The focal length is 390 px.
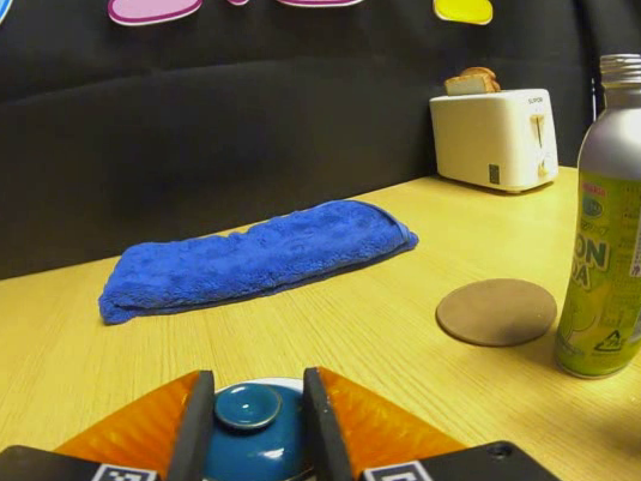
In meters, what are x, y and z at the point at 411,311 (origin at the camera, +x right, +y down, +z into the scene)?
(0.072, 0.063, 0.292)

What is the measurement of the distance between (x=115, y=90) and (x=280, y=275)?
1.034 feet

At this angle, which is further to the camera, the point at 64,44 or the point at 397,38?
the point at 397,38

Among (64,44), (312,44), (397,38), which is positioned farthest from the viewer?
(397,38)

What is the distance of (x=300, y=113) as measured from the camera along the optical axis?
0.493 m

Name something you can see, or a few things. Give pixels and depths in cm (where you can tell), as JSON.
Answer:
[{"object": "round brown coaster", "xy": [496, 311], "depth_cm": 26.4}, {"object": "folded blue towel", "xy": [256, 254], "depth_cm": 38.3}, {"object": "green label", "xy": [621, 222]}, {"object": "pale wooden worktop", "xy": [29, 372], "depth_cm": 23.2}, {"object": "dark blue ceramic teacup lid", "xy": [252, 439], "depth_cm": 11.7}]

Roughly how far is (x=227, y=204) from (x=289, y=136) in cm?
13.7

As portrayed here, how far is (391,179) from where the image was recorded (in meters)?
0.609

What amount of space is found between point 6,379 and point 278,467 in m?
0.267

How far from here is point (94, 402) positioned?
0.683ft

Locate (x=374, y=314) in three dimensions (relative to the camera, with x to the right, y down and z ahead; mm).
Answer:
(43, 66, 295)

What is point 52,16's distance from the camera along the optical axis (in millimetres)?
293

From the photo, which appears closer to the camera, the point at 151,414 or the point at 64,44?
the point at 151,414

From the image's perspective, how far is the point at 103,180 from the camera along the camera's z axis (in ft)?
1.382

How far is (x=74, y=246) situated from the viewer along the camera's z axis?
1.459ft

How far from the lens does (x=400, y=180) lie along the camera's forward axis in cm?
61.8

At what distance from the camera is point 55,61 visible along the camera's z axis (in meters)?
0.324

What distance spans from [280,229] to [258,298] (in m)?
0.133
